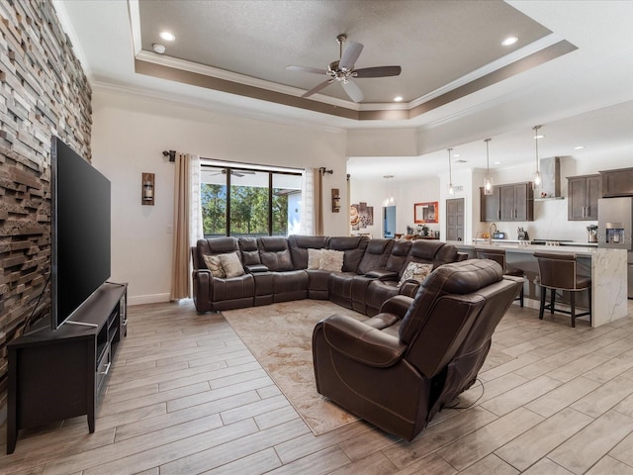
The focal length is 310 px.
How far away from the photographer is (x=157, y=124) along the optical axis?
190 inches

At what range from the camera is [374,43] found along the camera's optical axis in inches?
148

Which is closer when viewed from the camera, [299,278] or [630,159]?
[299,278]

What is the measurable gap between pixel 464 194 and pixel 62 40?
8729mm

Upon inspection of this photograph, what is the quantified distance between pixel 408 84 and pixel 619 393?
4.44 meters

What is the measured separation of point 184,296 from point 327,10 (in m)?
4.24

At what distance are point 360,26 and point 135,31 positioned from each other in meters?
2.49

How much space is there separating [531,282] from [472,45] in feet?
11.2

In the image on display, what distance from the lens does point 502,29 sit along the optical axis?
11.1 feet

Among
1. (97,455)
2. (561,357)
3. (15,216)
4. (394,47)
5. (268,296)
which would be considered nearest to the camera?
(97,455)

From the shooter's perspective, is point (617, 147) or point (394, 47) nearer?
point (394, 47)

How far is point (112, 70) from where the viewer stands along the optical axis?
13.2ft

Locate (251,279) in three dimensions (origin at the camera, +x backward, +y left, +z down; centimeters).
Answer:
(-451, 94, 61)

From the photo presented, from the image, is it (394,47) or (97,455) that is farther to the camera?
(394,47)

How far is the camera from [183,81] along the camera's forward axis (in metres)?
4.39

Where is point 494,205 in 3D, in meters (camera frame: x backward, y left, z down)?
(-8.41, -4.78, -0.87)

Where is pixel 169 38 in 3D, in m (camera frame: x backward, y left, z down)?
(-3.68, 1.73, -2.35)

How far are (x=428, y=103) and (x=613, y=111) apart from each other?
2.51 metres

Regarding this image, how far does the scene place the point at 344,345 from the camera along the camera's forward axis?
6.25 ft

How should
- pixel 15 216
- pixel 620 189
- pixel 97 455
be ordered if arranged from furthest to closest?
pixel 620 189, pixel 15 216, pixel 97 455

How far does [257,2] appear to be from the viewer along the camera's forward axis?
3.02 metres

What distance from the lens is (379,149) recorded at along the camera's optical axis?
6.52 metres

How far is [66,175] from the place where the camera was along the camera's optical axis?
1.86 meters
